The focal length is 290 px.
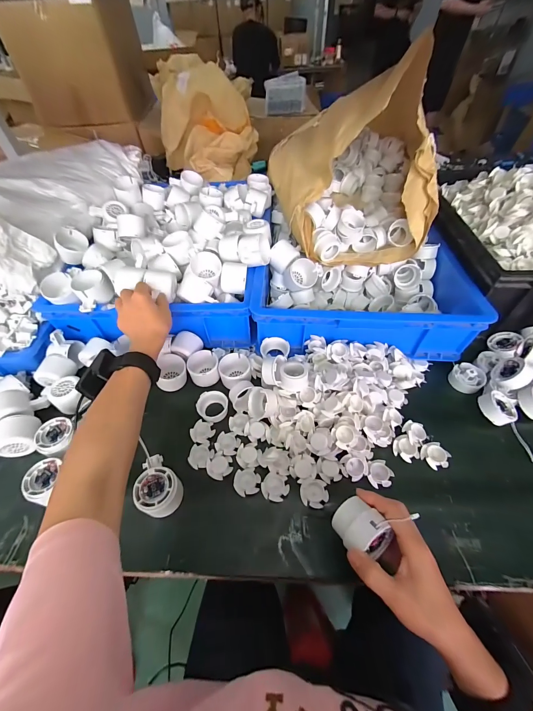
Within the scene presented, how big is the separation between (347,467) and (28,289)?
25.25 inches

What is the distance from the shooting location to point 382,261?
597 mm

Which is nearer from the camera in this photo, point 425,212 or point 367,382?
point 367,382

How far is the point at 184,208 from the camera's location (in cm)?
64.9

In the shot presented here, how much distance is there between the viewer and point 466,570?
0.364 metres

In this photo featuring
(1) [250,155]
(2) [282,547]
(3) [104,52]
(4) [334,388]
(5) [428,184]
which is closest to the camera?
(2) [282,547]

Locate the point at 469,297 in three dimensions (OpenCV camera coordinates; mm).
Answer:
(369, -106, 520)

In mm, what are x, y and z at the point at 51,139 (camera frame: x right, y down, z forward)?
(-989, -993, 1314)

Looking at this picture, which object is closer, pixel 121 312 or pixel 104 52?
pixel 121 312

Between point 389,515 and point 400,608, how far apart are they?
0.254 ft

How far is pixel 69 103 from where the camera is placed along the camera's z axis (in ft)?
4.125

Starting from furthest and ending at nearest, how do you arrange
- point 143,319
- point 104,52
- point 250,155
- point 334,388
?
point 104,52 > point 250,155 > point 334,388 > point 143,319

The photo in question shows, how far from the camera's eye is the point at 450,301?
1.914 ft

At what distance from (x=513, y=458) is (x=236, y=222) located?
2.227 feet

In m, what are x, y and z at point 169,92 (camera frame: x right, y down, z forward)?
(-0.328, -0.887, 0.965)

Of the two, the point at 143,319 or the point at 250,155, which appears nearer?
the point at 143,319

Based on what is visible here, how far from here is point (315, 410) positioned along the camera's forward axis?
488mm

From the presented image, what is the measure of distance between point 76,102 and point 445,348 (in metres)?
1.761

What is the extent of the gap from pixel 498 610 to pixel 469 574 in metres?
0.675

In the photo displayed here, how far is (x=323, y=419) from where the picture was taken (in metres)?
0.469

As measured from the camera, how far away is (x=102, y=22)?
1.117 m

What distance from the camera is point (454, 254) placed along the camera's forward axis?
0.585 metres

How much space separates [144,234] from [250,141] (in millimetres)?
626
